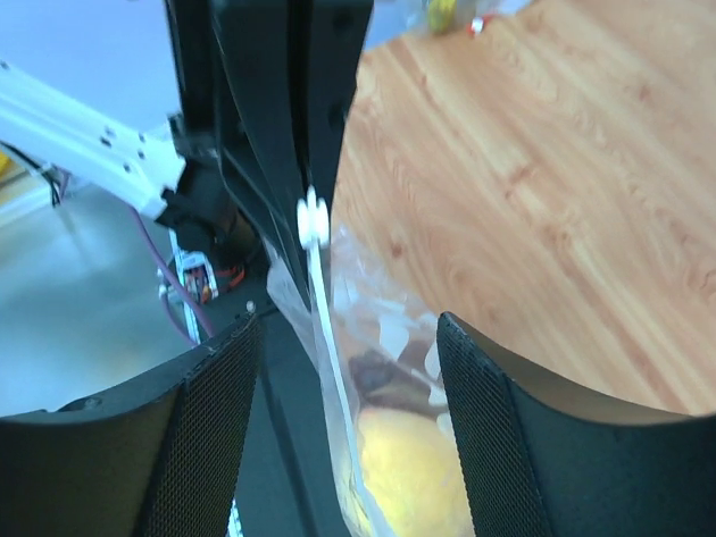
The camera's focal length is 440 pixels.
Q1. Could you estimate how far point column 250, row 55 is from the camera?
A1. Roughly 5.2 inches.

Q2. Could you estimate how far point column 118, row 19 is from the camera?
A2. Roughly 22.1 inches.

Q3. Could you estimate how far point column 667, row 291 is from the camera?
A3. Roughly 16.3 inches.

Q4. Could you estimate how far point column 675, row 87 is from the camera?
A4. Roughly 20.1 inches.

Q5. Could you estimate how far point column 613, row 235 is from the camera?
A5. Roughly 17.7 inches.

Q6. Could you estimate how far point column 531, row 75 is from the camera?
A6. Roughly 22.5 inches.

